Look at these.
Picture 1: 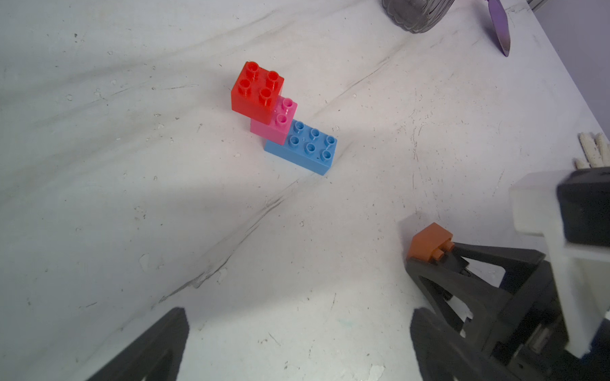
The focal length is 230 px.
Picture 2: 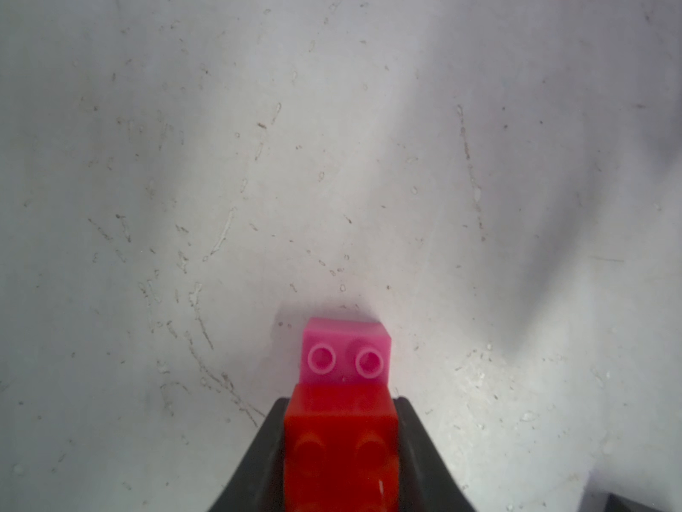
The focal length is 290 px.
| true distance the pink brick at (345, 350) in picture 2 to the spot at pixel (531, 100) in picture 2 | 0.123m. |
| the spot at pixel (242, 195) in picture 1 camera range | 0.200m. |
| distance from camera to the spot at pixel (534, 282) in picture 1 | 0.155m. |
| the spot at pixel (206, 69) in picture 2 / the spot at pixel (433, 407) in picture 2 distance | 0.163m. |
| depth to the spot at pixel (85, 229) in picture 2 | 0.121m. |
